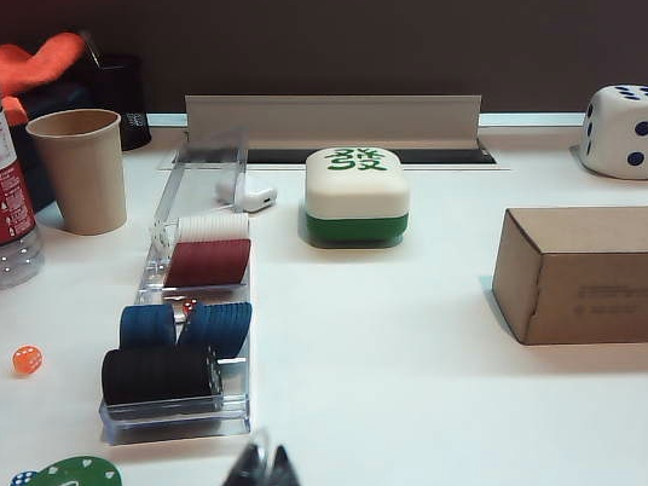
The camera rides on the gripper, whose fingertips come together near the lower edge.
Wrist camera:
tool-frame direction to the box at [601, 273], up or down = down
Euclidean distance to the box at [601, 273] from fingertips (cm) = 29
